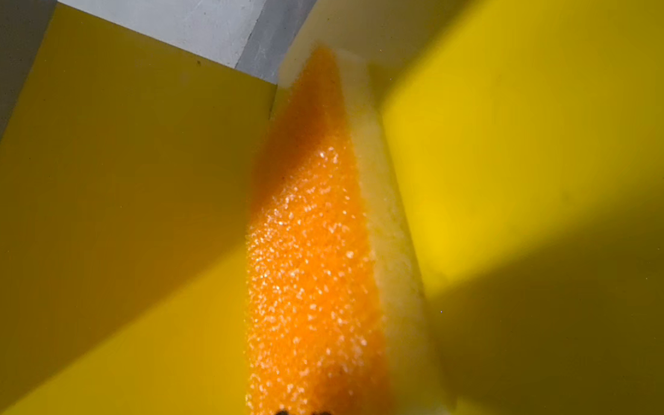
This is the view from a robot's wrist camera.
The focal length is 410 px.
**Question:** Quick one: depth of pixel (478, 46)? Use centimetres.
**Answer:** 10.6 cm.

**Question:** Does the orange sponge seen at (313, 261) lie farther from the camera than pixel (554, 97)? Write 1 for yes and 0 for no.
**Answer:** 1

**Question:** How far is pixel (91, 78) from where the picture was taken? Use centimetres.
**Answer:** 18.7 cm.

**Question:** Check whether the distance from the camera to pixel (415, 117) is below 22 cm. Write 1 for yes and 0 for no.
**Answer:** 1

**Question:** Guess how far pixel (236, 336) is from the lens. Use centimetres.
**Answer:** 17.5 cm.

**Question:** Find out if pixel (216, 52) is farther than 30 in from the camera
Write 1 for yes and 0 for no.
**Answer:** 0

